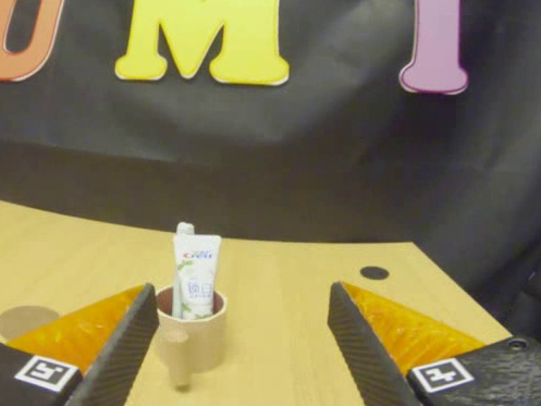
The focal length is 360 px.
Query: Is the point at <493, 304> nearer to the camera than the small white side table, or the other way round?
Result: not in view
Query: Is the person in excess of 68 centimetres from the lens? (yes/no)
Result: not in frame
Query: Give the pixel coordinates of the toothpaste.
Result: <196, 274>
Query: Work out how far the point at <93, 223> is from the camera's viewpoint. [cm] No need to be exact.
Result: about 68 centimetres
